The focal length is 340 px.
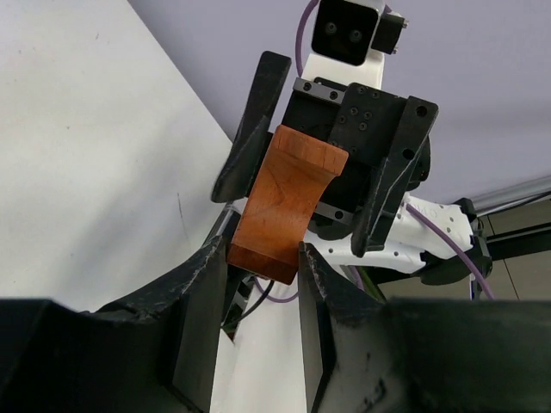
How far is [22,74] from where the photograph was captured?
0.393 m

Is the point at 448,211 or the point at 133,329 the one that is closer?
the point at 133,329

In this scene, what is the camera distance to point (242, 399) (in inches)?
20.44

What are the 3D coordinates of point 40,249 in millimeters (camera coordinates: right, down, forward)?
(-248, 41, 352)

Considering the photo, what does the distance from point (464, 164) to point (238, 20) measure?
51.4 centimetres

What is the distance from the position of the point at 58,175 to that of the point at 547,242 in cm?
392.7

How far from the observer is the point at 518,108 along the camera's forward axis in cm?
58.6

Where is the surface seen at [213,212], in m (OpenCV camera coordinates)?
(-0.110, 0.004, 0.597)

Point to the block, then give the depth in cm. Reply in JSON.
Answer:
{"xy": [287, 204], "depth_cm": 14.9}

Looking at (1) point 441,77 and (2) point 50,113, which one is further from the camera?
(1) point 441,77

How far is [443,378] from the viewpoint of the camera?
0.029 metres

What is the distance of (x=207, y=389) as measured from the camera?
106mm

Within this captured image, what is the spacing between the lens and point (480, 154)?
652mm

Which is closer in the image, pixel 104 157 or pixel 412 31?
pixel 104 157

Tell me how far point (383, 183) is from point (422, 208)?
26.8 cm

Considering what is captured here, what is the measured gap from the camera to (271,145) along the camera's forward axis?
0.134 meters

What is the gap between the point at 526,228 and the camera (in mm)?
3164

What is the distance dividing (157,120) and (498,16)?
554 millimetres
